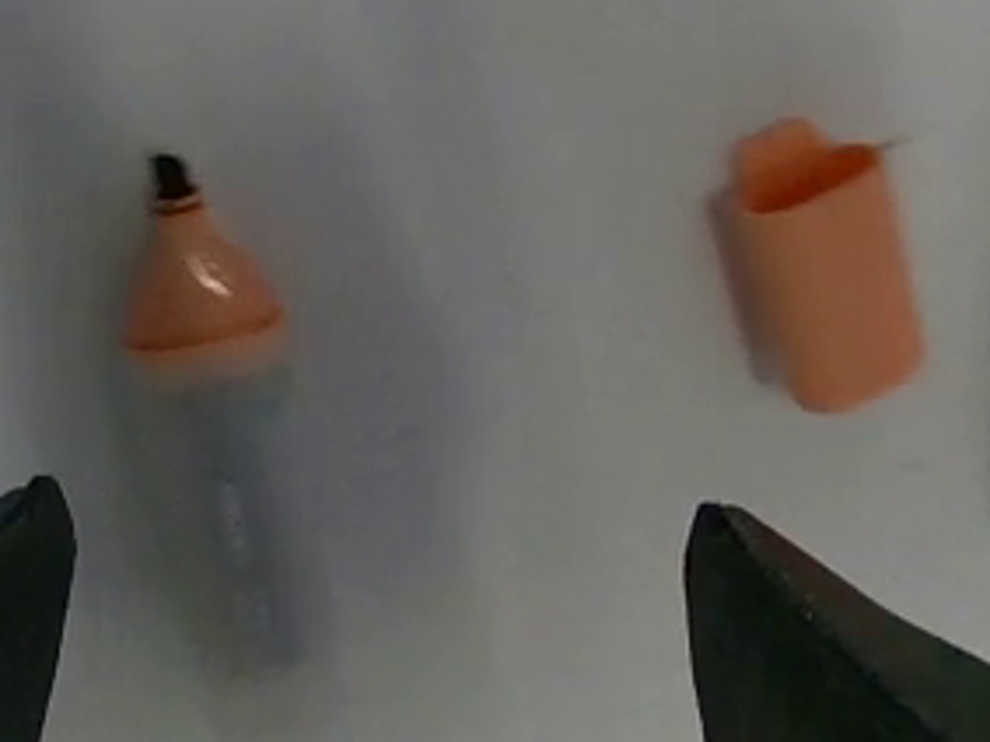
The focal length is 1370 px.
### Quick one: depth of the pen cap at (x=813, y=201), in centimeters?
It's roughly 20.3cm from the lens.

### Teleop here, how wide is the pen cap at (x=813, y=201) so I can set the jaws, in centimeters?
My estimate is 2.4cm.

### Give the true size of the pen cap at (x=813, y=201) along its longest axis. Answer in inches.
My estimate is 1.8in.

